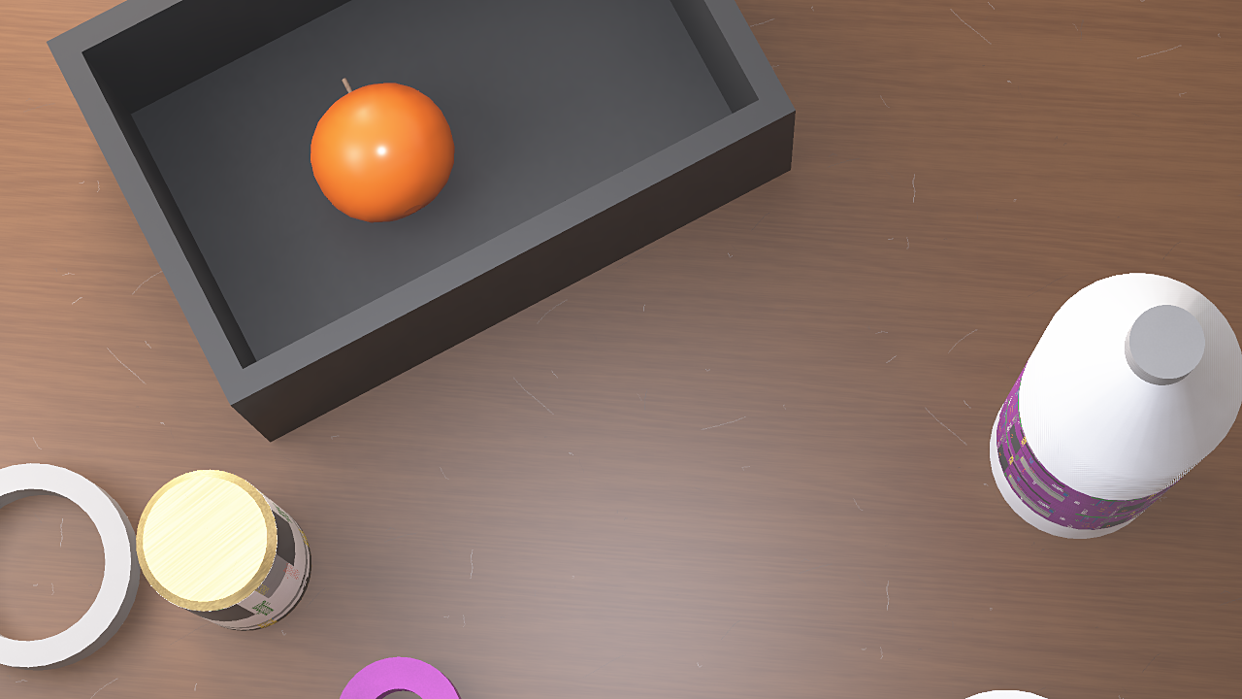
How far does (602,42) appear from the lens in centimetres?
151.9

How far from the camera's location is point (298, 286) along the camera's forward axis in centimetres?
150.3

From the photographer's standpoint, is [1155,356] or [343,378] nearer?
[1155,356]

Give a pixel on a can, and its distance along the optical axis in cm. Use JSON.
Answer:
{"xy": [223, 550], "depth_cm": 136.0}

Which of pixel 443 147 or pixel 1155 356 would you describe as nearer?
pixel 1155 356

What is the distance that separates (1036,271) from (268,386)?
0.40 meters

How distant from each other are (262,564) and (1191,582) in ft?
1.51

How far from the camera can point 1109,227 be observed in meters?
1.50

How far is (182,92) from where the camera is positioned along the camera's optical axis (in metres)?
1.52

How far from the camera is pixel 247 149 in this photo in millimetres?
1517

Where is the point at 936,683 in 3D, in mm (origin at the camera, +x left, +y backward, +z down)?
(-157, -1458, 166)

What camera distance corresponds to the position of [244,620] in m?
1.42

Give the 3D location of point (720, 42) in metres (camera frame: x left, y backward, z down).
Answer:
(-0.048, -1.419, -0.148)

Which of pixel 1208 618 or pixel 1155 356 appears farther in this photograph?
pixel 1208 618

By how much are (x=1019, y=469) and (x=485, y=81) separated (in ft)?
1.15

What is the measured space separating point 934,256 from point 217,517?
0.39 metres

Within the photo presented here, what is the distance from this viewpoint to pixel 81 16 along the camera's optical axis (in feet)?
5.04

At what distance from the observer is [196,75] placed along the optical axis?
4.977 feet
